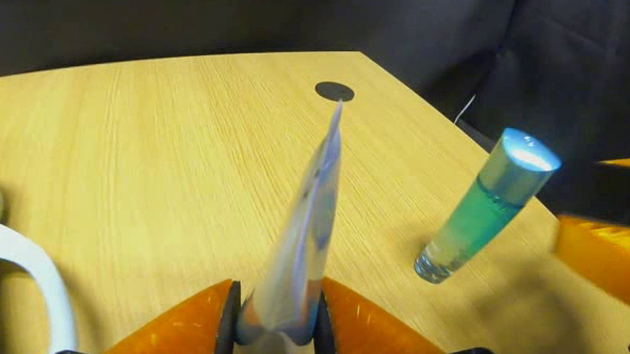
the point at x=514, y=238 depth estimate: 30.0 cm.
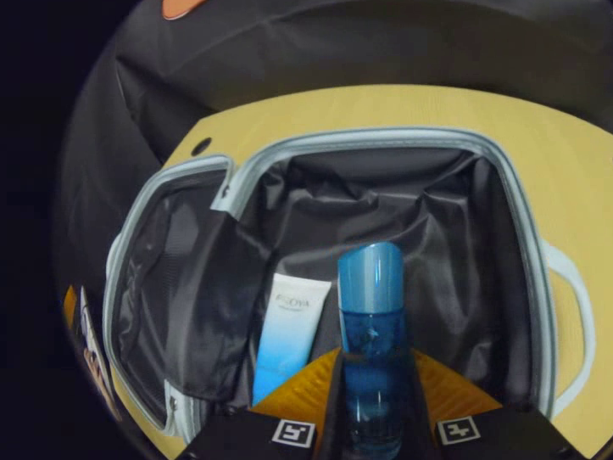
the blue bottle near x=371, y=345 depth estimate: 11.5 cm.
